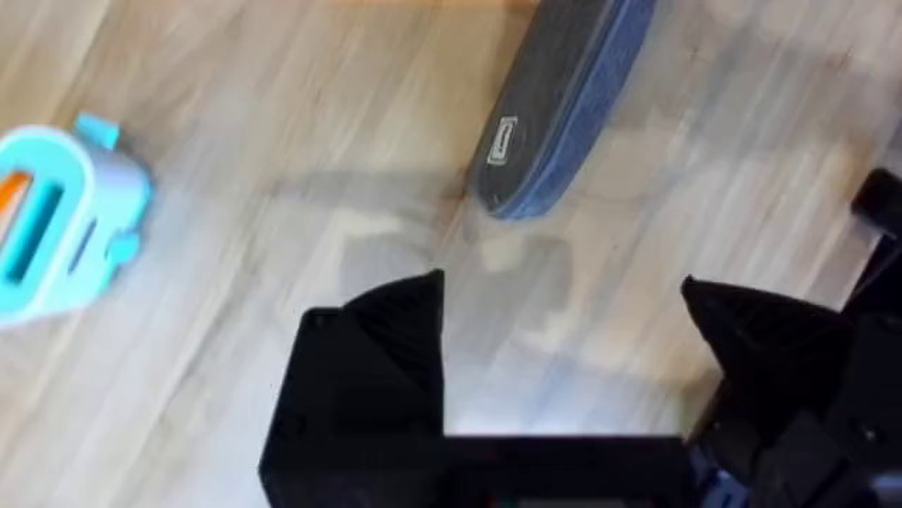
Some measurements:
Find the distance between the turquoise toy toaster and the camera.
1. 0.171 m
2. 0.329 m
2. 0.329 m

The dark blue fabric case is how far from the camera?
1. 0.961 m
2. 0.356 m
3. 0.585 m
2. 0.356 m

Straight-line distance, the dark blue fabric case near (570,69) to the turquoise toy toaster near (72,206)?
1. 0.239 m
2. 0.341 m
2. 0.341 m

